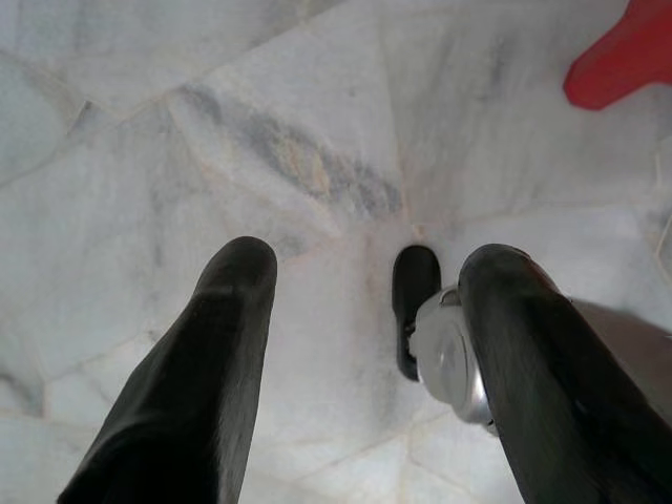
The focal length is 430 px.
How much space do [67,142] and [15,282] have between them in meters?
0.249

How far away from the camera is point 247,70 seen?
661 millimetres

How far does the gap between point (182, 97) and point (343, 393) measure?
0.529m

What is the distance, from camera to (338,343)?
2.128 ft

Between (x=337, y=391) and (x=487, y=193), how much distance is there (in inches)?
14.76

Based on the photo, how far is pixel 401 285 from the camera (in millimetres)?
618

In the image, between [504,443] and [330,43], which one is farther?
[330,43]

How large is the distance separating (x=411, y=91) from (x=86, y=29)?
1.767 feet

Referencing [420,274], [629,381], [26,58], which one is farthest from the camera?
[26,58]

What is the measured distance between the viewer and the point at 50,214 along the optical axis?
0.693 meters

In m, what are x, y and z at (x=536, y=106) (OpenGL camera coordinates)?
(0.292, 0.216, -0.627)

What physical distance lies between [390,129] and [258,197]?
0.226 meters

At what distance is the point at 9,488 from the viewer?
70.3 cm

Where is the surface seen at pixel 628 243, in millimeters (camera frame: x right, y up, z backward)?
(425, 13, -620)

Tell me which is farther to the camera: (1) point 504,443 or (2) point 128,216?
(2) point 128,216

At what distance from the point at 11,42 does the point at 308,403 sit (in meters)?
0.766

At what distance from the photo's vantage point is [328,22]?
651 millimetres

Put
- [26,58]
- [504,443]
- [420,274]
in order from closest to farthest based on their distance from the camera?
1. [504,443]
2. [420,274]
3. [26,58]

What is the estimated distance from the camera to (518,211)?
0.628 m

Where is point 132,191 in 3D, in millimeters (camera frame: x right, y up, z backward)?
(-333, 97, -679)

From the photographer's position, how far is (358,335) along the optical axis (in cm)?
64.6

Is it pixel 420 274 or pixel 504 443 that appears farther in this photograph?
pixel 420 274

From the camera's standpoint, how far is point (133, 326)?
68.1 centimetres
